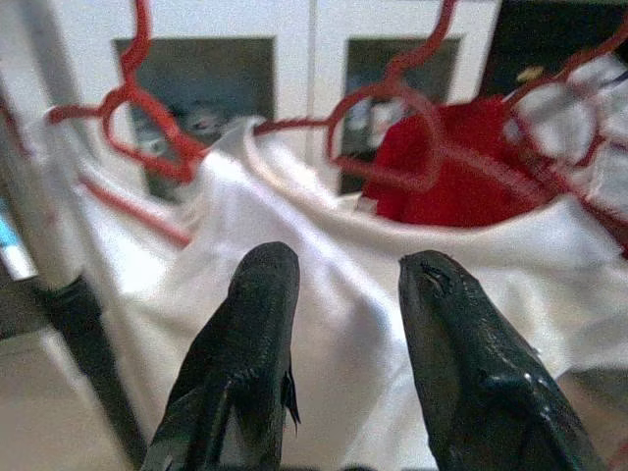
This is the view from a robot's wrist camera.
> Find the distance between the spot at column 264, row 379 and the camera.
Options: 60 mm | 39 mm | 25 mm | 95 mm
60 mm
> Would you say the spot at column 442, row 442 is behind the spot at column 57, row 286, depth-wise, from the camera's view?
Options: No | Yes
No
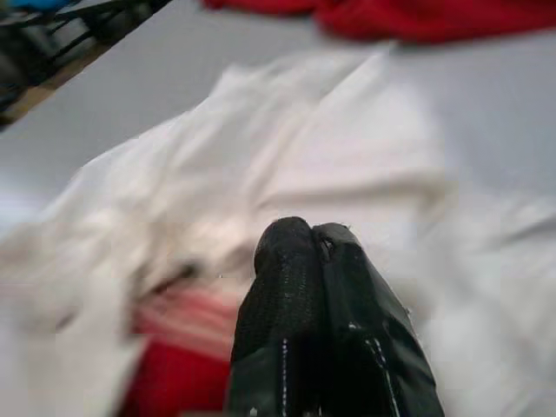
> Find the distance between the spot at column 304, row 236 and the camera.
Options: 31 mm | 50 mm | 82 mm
82 mm
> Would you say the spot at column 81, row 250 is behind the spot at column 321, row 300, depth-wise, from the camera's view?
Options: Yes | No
Yes
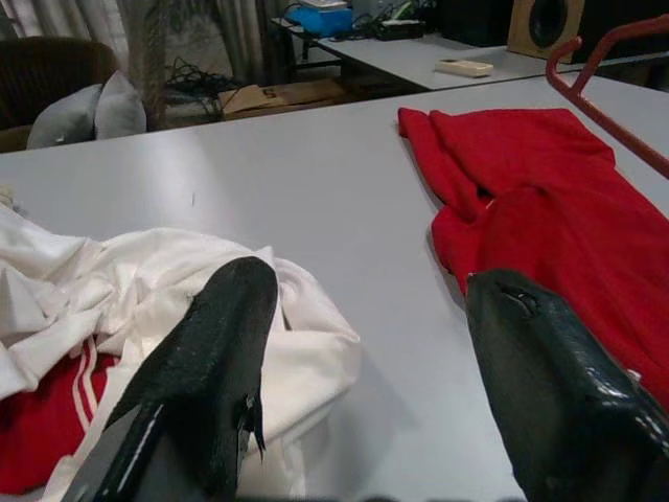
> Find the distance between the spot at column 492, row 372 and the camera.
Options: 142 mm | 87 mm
87 mm
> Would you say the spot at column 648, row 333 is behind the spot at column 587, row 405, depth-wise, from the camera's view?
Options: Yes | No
Yes
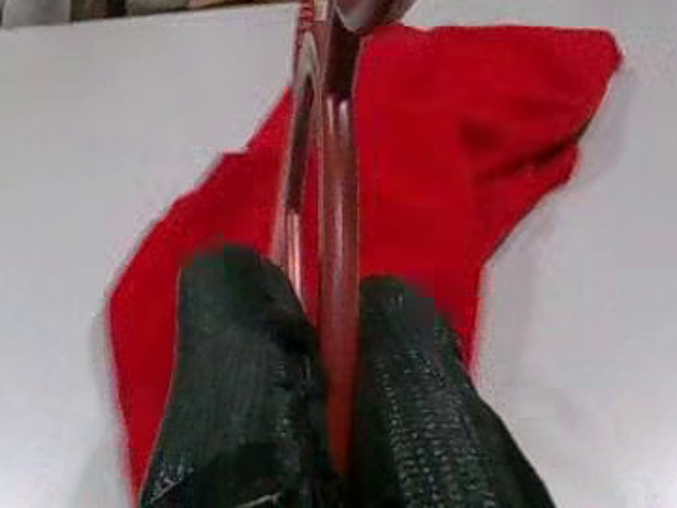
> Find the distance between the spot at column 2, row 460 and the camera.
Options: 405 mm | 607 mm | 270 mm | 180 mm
270 mm
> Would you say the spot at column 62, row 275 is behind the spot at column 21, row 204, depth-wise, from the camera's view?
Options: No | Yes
No
